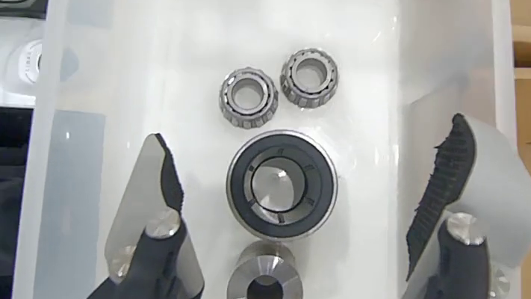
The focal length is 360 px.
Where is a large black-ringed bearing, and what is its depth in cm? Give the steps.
Location: (312, 208)
Edge pixels: (226, 185), (337, 185)
Size in the image = 337 - 226 = 111 px
Real size ≈ 5.2 cm
Depth = focal length × real size / size in the image = 360 × 5.2 / 111 = 16.9 cm
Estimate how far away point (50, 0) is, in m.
0.143
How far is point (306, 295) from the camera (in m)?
0.226
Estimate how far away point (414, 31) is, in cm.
23.7
